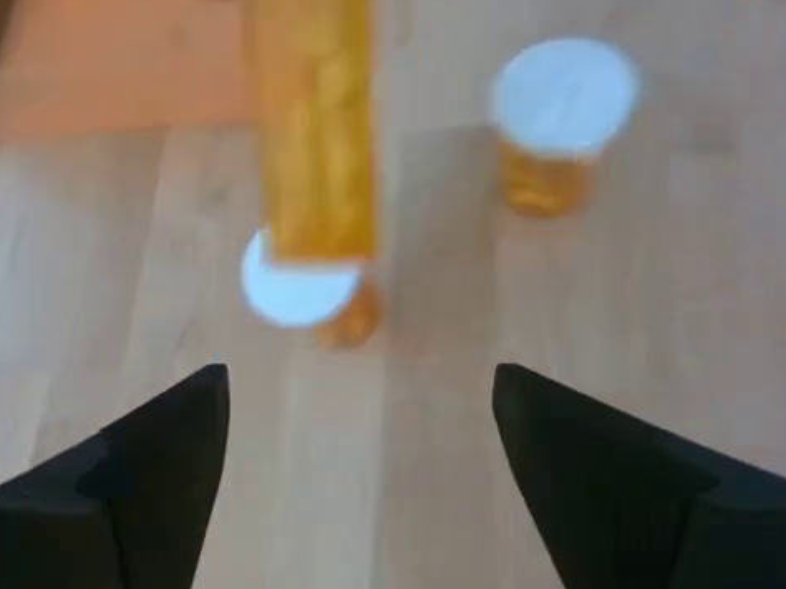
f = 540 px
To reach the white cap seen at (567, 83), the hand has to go right.
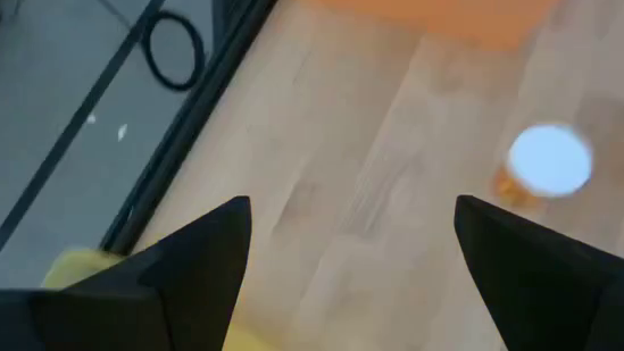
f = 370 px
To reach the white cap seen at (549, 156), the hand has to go right.
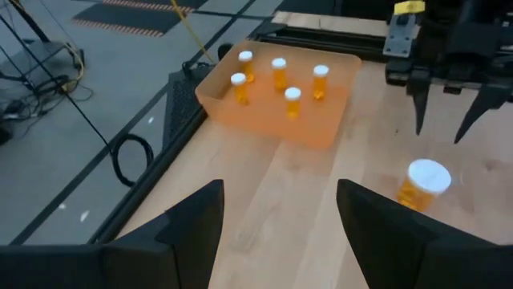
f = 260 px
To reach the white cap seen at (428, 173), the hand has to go right.
